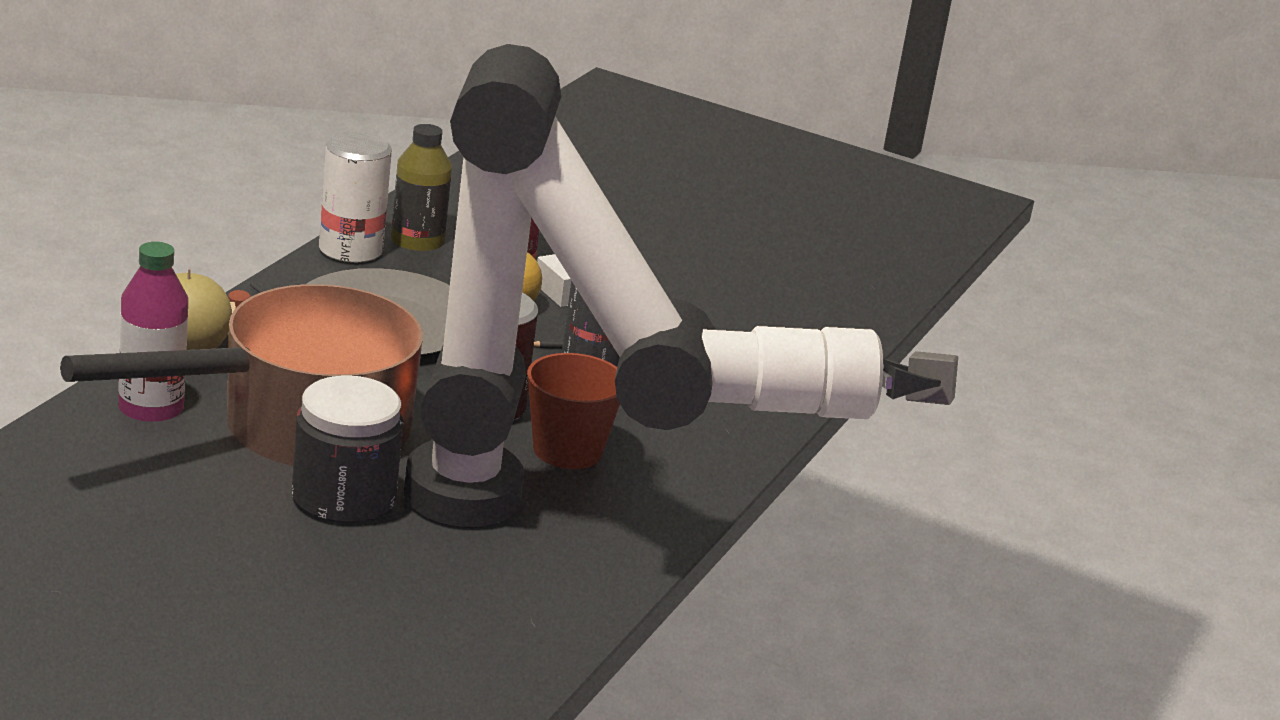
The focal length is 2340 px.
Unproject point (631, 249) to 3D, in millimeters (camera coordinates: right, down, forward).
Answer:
(-7, -88, 1867)

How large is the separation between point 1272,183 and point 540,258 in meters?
3.309

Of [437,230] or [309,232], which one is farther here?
[309,232]

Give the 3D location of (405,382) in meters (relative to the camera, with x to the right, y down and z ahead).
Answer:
(-0.205, 0.020, 2.048)

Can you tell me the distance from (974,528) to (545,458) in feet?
6.021

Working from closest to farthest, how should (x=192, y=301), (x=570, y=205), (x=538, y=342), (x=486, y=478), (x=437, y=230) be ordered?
(x=570, y=205), (x=486, y=478), (x=192, y=301), (x=538, y=342), (x=437, y=230)

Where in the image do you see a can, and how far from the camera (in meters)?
(355, 197), 2.353 meters

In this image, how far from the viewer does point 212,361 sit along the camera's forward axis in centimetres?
198.6

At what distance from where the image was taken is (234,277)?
167.09 inches

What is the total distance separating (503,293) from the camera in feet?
6.247

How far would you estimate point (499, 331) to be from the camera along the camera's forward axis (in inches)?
75.62

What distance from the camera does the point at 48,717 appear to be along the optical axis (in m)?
1.694

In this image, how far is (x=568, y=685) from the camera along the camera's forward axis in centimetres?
180.9

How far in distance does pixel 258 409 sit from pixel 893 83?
10.699 ft

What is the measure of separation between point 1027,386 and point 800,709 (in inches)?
45.76

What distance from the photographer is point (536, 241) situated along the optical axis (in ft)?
7.978

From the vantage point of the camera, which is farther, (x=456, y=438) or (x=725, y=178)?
(x=725, y=178)

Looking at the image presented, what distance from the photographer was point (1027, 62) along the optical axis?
5112 millimetres
